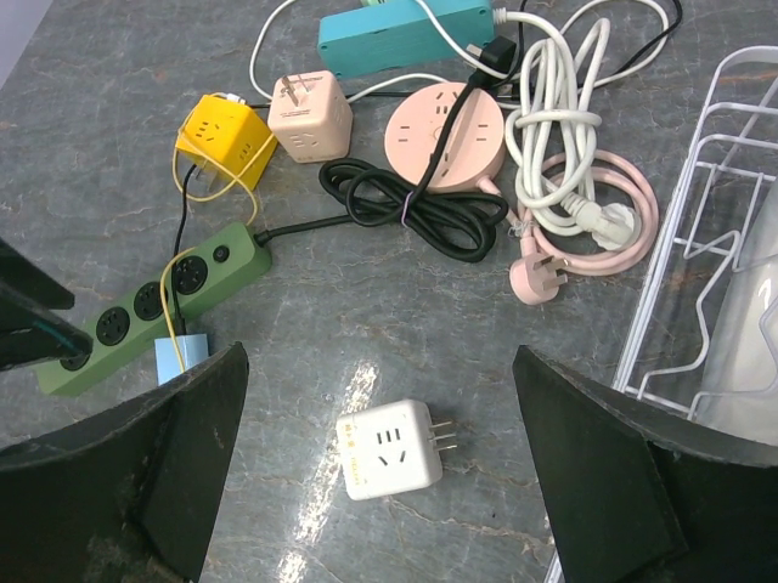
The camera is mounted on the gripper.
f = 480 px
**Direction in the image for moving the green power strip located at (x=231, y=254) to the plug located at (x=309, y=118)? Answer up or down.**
Up

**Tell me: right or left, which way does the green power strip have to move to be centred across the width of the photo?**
Right

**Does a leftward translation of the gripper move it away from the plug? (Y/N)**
N

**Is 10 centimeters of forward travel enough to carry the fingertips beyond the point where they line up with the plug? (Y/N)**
N

